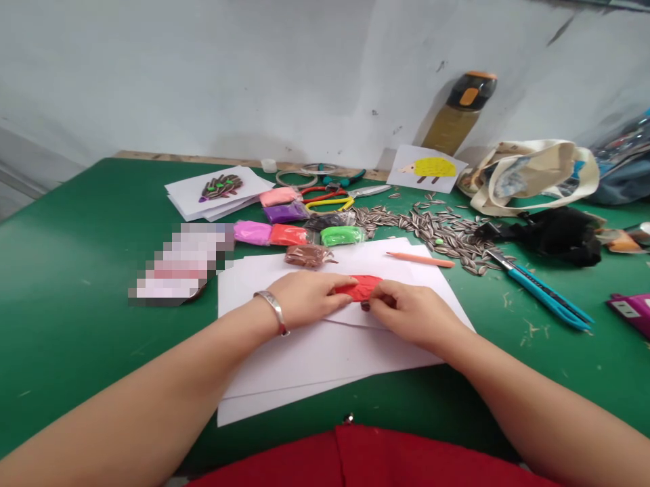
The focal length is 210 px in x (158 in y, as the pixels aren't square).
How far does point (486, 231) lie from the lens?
13.27 inches

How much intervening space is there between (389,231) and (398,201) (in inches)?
4.36

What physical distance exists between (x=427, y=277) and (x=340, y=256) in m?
0.14

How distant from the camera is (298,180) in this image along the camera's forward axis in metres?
0.48

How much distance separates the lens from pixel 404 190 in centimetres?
45.3

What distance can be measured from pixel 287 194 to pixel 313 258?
0.637 feet

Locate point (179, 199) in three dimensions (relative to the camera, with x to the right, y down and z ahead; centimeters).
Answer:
(-24.4, -9.8, 37.9)

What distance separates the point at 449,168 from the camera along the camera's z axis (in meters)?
0.43

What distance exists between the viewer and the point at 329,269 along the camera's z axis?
31.5 cm

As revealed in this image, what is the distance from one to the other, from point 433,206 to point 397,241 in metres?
0.16

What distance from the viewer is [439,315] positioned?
0.643 ft

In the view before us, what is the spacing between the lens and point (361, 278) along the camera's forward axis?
0.30 meters

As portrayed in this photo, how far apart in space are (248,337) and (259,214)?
10.91 inches

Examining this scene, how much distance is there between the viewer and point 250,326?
18.6 centimetres

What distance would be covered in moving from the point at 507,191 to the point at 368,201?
10.96 inches

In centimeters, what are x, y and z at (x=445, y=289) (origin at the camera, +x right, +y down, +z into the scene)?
(17.9, 9.0, 29.4)

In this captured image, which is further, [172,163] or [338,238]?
[172,163]

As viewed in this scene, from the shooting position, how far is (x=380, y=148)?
47.1cm

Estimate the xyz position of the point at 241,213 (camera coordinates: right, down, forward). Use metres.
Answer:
(-0.150, -0.071, 0.396)

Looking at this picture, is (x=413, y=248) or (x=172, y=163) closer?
(x=413, y=248)
